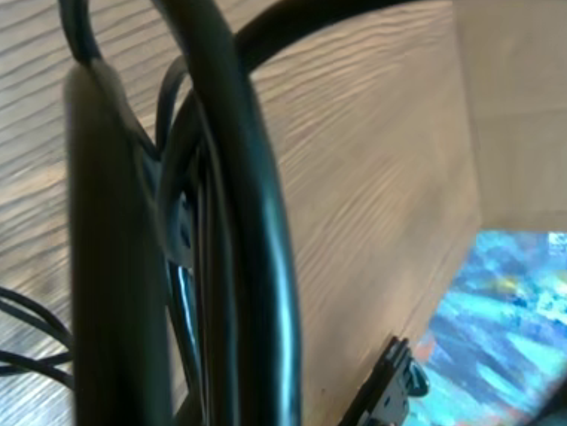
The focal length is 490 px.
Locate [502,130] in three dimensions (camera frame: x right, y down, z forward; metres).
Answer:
(0.359, -0.136, 0.837)

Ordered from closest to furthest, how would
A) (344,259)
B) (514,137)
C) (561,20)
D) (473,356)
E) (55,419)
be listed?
(55,419) < (344,259) < (561,20) < (514,137) < (473,356)

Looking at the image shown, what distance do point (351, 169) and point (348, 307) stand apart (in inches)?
5.82

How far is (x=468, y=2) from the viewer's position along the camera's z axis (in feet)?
2.56

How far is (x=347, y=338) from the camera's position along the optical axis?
20.51 inches

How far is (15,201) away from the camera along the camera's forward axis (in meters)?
0.24

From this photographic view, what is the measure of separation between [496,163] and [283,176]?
1.869 ft

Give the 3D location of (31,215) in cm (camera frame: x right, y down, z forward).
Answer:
(-13.4, 0.1, 24.7)

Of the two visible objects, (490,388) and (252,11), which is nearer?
(252,11)

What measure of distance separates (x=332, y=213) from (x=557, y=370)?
0.75 meters

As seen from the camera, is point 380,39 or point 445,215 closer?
point 380,39

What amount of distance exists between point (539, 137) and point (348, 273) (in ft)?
1.59

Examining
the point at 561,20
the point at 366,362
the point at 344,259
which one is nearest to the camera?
the point at 344,259

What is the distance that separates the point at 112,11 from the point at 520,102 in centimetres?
70.8

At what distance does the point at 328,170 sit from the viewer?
1.601 feet

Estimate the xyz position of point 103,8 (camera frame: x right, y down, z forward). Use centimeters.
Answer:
(-10.8, -12.2, 28.3)

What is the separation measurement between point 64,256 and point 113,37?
135 mm

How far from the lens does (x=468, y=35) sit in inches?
31.50

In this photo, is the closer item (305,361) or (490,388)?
(305,361)

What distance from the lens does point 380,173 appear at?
580 mm

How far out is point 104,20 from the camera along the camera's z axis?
28.3 centimetres

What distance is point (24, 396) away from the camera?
0.24 metres

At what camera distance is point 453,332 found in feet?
3.53
